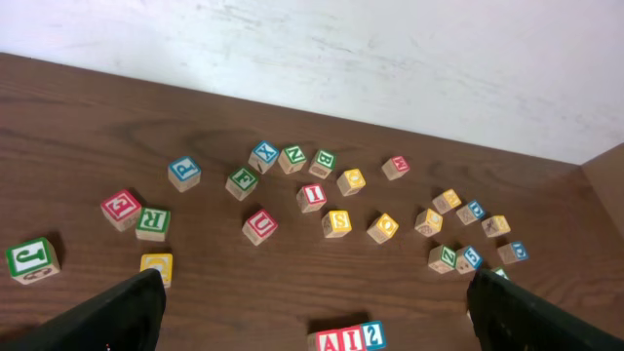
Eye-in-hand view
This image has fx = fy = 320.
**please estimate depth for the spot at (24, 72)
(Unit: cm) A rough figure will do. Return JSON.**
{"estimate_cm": 42}

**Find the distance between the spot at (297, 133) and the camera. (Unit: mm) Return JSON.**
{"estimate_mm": 542}

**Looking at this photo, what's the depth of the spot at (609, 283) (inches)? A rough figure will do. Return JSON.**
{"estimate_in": 26}

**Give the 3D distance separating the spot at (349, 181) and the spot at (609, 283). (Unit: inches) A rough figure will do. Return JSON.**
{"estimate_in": 25}

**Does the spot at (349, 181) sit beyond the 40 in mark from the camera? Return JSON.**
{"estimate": false}

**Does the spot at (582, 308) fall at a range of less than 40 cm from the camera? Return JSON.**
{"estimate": false}

